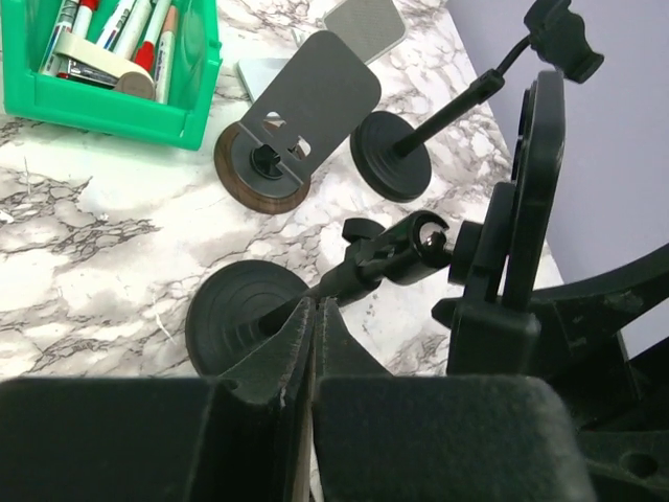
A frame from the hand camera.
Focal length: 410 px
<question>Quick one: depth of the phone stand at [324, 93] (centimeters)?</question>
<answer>about 30.2 centimeters</answer>
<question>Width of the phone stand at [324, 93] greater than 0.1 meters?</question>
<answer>no</answer>
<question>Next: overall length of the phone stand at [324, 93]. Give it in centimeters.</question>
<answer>about 14.9 centimeters</answer>
